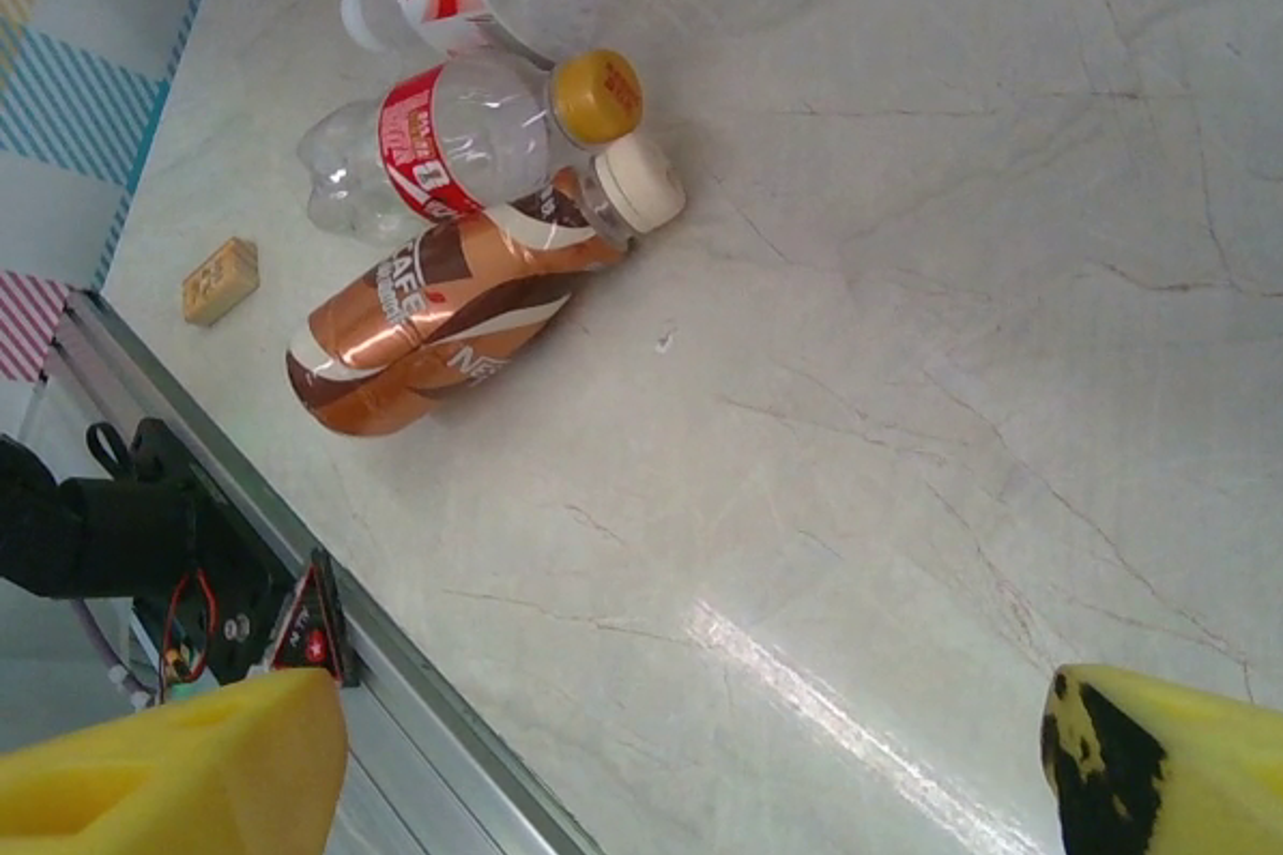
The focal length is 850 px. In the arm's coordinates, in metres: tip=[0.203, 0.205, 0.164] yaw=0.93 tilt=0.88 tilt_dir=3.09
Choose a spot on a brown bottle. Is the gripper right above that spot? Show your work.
Brown bottle: at (441, 314)
Spot straight below the gripper: (1024, 640)
Error right in the image ≈ -0.175 m
Error up in the image ≈ 0.110 m
Image right, in the arm's axes = (cos(yaw), sin(yaw)) = (cos(0.93), sin(0.93)) = (0.598, 0.802)
Image up, in the arm's axes = (-sin(yaw), cos(yaw)) = (-0.802, 0.598)
Move = error right · image right + error up · image up = -0.175 · (0.598, 0.802) + 0.110 · (-0.802, 0.598) = (-0.193, -0.075) m
Target = tip + move = (0.203, 0.205) + (-0.193, -0.075) = (0.010, 0.130) m
Length of the move = √((-0.193)² + (-0.075)²) = 0.207 m
Lined up (within 0.02 m)? 0.207 ≥ 0.02, so no
